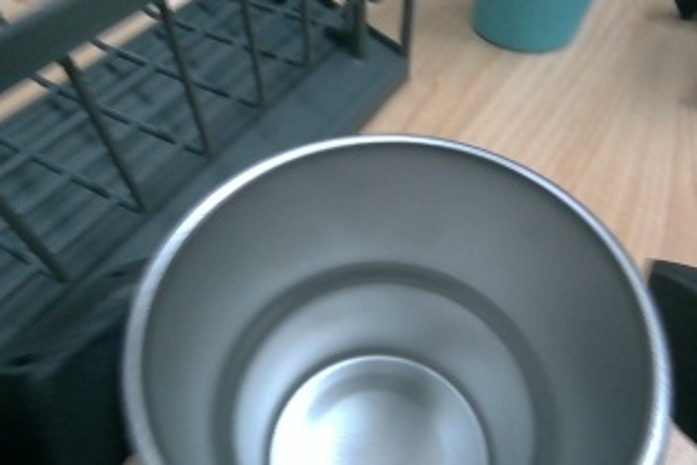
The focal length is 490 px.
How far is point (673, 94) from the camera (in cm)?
23.9
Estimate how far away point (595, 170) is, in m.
0.207
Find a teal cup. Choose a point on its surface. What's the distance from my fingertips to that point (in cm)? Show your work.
Where the fingertips would meet: at (402, 295), depth: about 11.4 cm
Teal cup: at (522, 23), depth: about 24.7 cm
Forward = object depth - fingertip depth = 24.7 - 11.4 = 13.3 cm
Right of the fingertips: about 7.3 cm
Down from the fingertips: about -13.1 cm
Straight-line distance = sqrt(forward^2 + right^2 + down^2) = sqrt(13.3^2 + 7.3^2 + (-13.1)^2) = 20.0 cm
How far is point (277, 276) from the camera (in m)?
0.093
